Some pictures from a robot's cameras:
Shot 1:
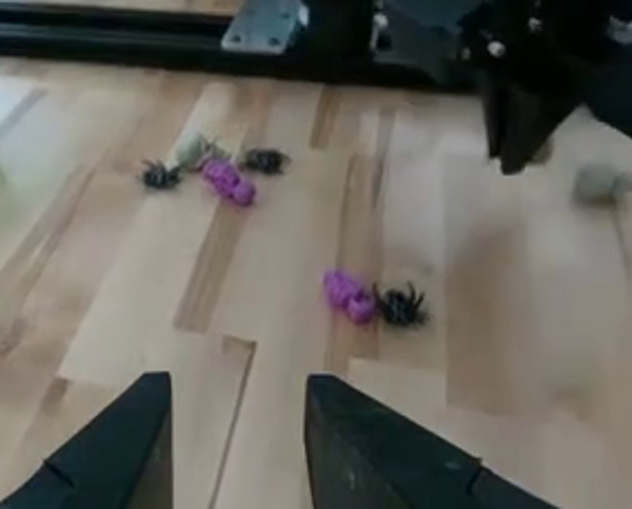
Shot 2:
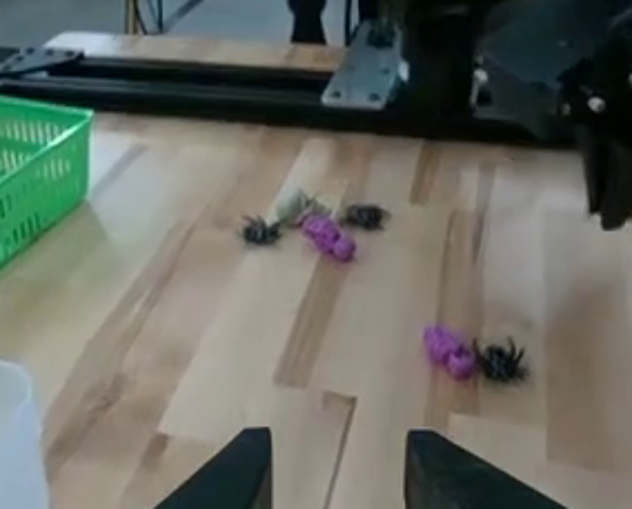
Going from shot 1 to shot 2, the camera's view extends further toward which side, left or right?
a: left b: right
a
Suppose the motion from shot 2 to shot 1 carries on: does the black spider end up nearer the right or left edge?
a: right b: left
b
